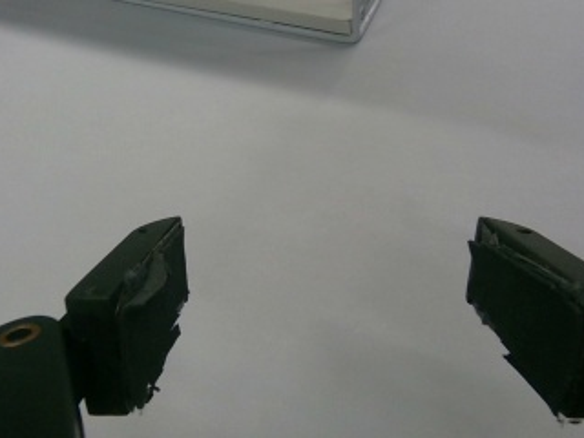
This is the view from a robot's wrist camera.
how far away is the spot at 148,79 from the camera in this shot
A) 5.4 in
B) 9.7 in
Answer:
B
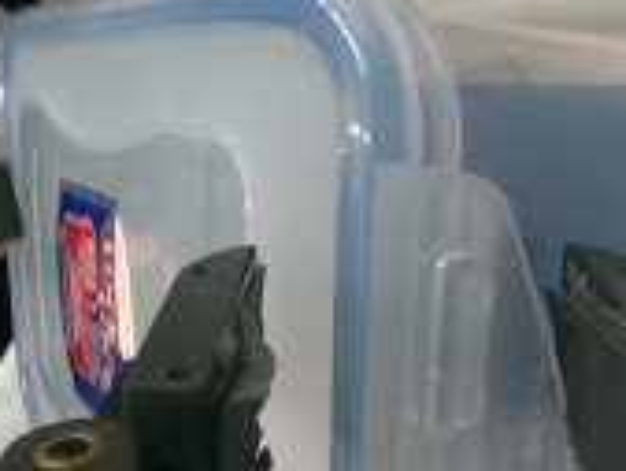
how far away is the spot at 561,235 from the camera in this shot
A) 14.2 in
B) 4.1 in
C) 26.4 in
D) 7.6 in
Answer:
B
